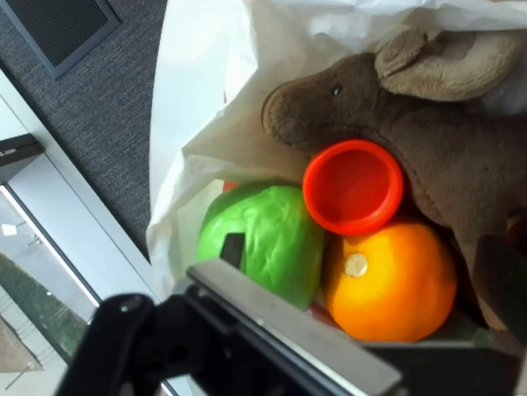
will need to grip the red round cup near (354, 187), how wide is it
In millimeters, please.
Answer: 50 mm
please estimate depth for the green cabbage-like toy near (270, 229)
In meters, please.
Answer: 0.222 m
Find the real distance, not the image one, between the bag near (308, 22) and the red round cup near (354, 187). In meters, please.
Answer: 0.084 m
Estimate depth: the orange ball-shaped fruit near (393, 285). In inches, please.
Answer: 8.6 in
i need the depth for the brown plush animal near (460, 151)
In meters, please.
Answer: 0.202 m
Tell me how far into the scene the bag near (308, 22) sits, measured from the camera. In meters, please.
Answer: 0.204 m
